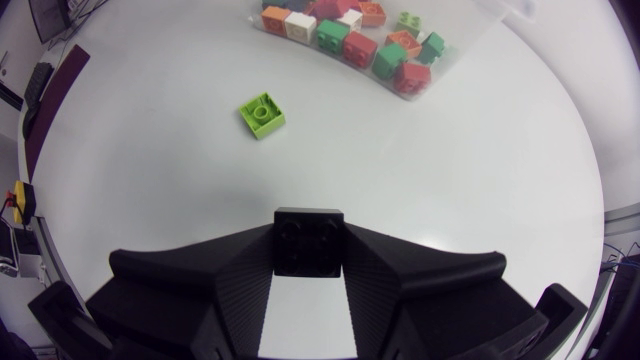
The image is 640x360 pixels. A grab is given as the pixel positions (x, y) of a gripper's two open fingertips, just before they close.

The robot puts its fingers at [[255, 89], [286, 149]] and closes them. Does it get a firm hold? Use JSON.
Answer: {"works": true}

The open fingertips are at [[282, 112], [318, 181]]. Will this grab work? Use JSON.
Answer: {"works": false, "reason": "finger_hits_object"}

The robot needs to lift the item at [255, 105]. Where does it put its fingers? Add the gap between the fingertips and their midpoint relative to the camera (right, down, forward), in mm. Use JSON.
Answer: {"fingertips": [[240, 135], [287, 105]], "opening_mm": 54, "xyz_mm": [-45, -47, 214]}

